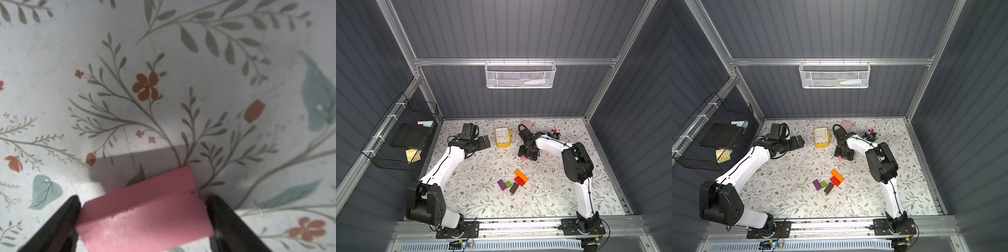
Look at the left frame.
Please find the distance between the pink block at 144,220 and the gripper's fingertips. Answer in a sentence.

The gap between the jaw tips and the pink block at 144,220 is about 1.3 cm.

